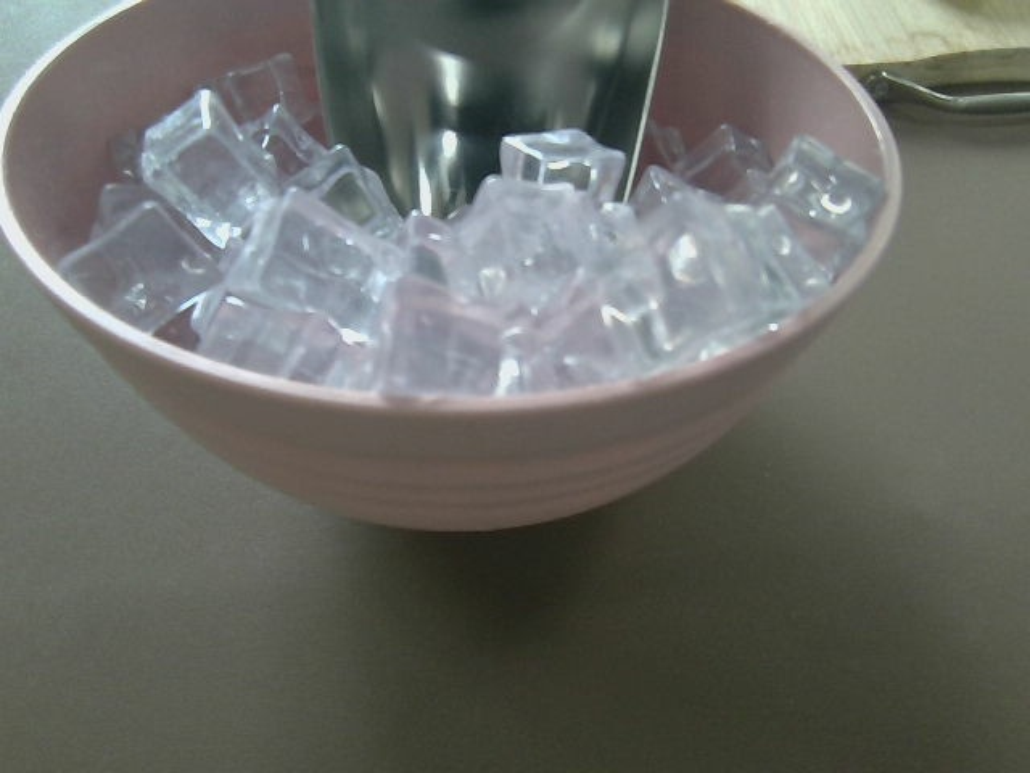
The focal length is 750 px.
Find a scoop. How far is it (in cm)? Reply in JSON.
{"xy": [427, 81], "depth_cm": 20.9}
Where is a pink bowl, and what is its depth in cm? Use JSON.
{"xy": [456, 462], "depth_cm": 13.1}
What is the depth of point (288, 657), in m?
0.21
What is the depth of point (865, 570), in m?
0.22
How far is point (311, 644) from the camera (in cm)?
21.0
